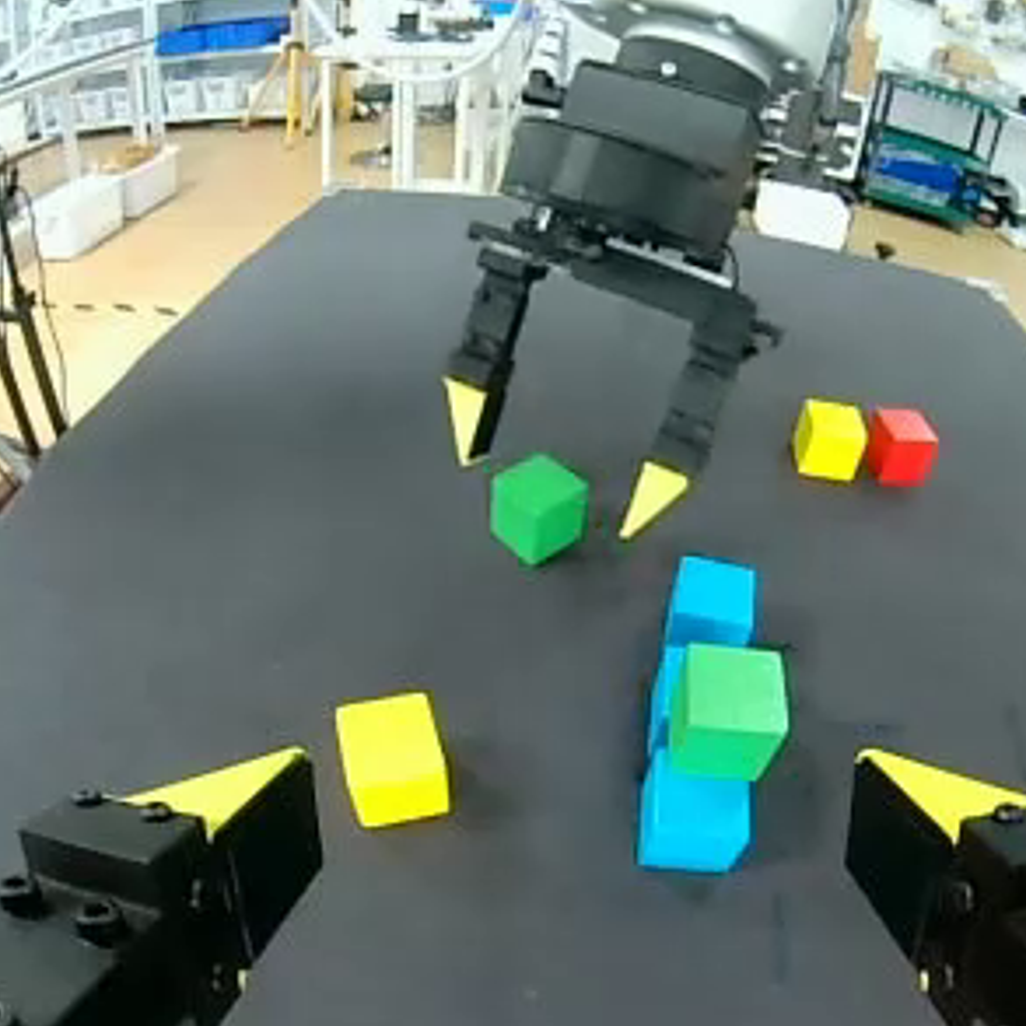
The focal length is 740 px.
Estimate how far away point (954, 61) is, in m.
3.490
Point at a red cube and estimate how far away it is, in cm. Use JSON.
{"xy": [905, 442], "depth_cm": 38.0}
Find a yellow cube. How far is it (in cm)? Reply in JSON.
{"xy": [390, 740], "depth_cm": 20.9}
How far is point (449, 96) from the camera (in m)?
3.646
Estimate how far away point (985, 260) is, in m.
3.231
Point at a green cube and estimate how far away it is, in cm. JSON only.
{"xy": [733, 712], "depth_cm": 20.1}
